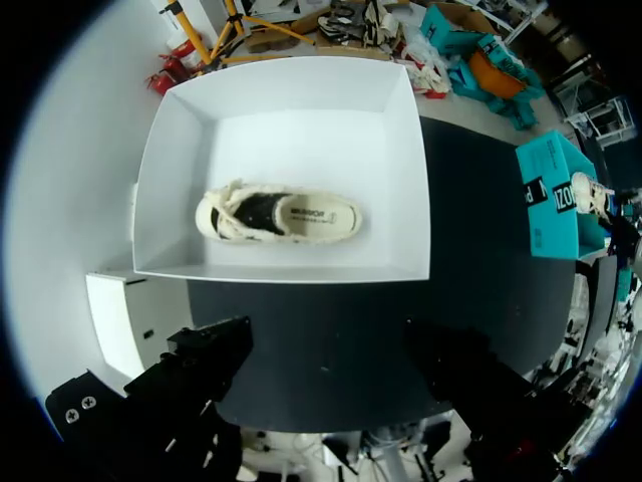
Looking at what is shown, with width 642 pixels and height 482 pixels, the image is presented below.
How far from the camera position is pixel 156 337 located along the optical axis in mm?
623

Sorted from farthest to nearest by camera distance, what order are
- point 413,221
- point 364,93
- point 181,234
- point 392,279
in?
point 181,234
point 364,93
point 413,221
point 392,279

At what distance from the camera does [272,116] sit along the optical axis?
1.108 ft

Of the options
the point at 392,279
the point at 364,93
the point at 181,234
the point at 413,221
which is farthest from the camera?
the point at 181,234

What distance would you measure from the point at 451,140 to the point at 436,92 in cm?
119.0

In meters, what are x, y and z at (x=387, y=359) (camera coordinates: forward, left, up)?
(0.347, -0.113, -0.211)

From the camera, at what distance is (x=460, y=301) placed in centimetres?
34.8

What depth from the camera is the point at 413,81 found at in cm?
98.3

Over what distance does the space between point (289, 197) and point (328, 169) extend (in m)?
0.104

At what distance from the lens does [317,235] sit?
31.6cm

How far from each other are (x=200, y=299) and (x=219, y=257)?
3.71 inches

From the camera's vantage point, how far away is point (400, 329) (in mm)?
346

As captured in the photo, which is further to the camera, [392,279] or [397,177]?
[397,177]

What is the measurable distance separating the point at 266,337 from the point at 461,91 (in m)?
1.903

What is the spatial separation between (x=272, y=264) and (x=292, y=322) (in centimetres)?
10.5

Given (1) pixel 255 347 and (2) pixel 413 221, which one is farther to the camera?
(1) pixel 255 347

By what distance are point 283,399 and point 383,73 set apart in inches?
23.71

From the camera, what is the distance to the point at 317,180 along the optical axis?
34.1cm

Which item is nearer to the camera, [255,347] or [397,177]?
[397,177]

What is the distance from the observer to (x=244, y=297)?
34.2cm

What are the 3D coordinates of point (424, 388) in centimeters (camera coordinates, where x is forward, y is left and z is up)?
(35.0, -21.1, -30.5)

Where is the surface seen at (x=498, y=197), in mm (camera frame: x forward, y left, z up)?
(348, -377, 110)

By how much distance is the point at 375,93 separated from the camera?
282 mm
